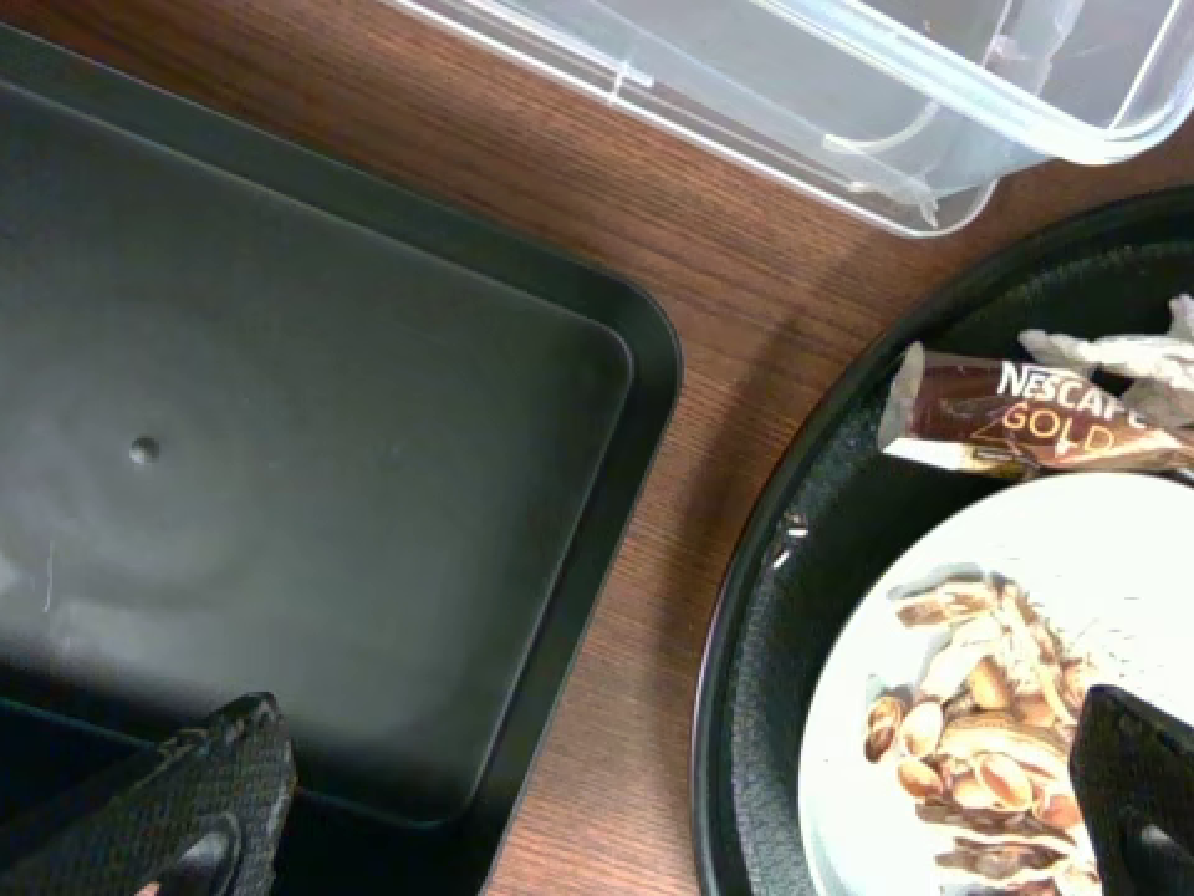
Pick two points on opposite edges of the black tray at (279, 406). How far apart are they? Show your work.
True size ≈ 19.2 cm
Edges: (51, 790), (302, 151)
Apparent size = √((302 − 51)² + (790 − 151)²) = 687 px
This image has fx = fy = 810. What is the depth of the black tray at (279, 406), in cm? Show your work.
Depth = focal length × true size ÷ apparent size = 810 × 19.2 ÷ 687 = 22.6 cm
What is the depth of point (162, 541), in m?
0.235
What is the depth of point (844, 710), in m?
0.260
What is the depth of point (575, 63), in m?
0.242
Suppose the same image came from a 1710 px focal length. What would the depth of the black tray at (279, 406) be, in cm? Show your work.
Depth = focal length × true size ÷ apparent size = 1710 × 19.2 ÷ 687 = 47.8 cm
